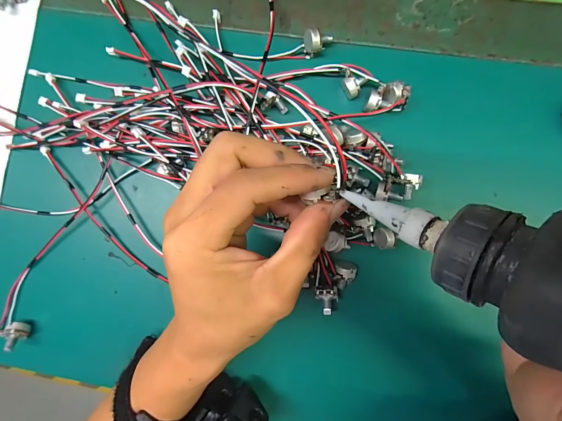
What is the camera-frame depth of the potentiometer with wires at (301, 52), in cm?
23.8
